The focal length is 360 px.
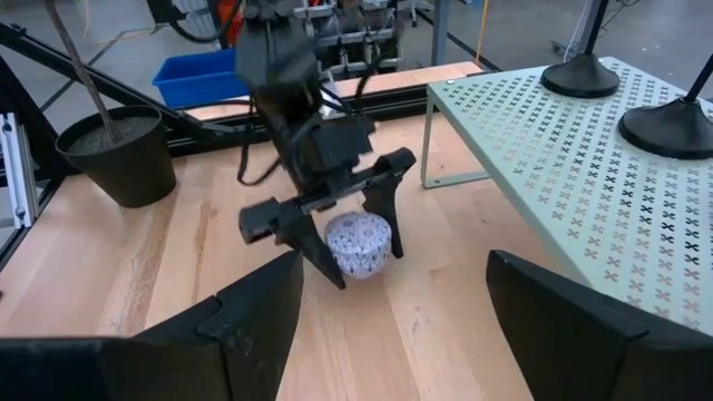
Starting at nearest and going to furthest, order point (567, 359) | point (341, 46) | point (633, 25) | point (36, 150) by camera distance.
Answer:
1. point (567, 359)
2. point (36, 150)
3. point (341, 46)
4. point (633, 25)

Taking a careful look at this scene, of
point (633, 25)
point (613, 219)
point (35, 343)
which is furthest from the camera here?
point (633, 25)

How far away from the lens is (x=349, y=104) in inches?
24.27

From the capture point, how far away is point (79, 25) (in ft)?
11.36

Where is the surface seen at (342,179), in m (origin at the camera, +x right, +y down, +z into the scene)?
(-0.013, -0.021, 0.328)

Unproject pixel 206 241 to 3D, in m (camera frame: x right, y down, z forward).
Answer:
(-0.176, 0.045, 0.421)

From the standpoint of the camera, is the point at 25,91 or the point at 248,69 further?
the point at 25,91

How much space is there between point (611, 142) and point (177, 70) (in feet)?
7.89

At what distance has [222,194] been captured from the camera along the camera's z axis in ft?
1.59

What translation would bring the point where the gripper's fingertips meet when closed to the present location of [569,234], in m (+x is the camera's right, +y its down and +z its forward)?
(0.115, 0.000, 0.104)

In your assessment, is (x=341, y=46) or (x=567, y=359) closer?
(x=567, y=359)

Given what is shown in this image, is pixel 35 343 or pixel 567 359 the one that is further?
pixel 567 359

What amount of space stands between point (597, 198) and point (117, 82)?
1.872 ft

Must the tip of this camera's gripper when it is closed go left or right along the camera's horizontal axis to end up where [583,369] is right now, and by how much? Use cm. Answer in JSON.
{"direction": "right", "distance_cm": 3.2}

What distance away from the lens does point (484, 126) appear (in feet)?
1.01

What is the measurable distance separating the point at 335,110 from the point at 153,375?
57.4 cm

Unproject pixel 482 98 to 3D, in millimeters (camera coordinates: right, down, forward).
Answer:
(121, -100, 347)

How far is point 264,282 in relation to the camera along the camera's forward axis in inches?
3.21

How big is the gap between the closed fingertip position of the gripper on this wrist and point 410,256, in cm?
27.8

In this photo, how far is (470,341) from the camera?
308 millimetres

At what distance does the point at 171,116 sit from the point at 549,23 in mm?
3779

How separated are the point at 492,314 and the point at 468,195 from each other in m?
0.17

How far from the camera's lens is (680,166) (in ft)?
0.82

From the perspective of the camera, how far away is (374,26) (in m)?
2.08

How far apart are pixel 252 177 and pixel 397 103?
27.1 cm

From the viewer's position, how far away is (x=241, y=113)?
0.62 m

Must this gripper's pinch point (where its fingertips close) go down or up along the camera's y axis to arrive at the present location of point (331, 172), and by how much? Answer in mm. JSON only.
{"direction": "up", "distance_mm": 45}
